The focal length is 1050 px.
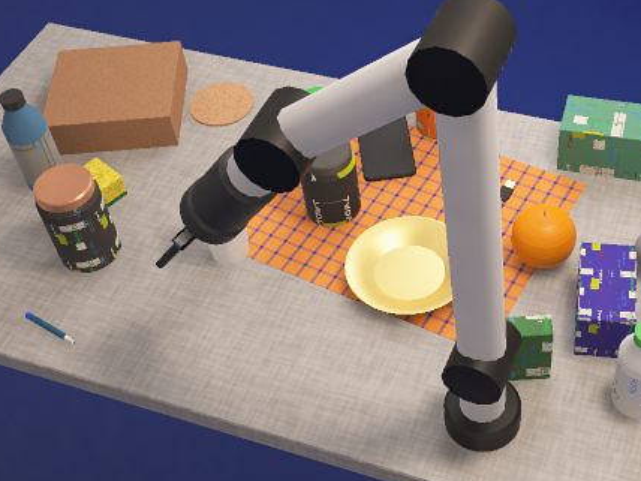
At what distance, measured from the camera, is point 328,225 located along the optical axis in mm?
1347

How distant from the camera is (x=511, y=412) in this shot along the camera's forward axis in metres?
1.100

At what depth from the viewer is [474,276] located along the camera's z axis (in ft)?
3.024

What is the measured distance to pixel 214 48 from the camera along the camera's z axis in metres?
2.629

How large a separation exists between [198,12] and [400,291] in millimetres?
1658

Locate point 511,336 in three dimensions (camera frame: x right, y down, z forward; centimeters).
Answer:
(19.1, 9.6, 104.0)

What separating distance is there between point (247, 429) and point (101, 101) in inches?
22.05

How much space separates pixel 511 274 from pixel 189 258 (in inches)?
16.03

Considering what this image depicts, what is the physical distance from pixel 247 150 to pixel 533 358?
430 millimetres

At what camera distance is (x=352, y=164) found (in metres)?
1.301

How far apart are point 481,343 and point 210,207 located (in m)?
0.287

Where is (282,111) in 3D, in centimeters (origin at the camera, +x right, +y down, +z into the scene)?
(-3.2, -10.9, 89.7)

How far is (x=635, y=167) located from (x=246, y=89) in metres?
0.575

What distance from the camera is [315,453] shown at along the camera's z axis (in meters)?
1.151

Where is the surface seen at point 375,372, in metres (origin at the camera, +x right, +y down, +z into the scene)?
(0.062, 0.151, 1.198)

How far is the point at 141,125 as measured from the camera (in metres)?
1.465

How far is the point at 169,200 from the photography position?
1.424 metres

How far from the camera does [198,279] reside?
1.324m
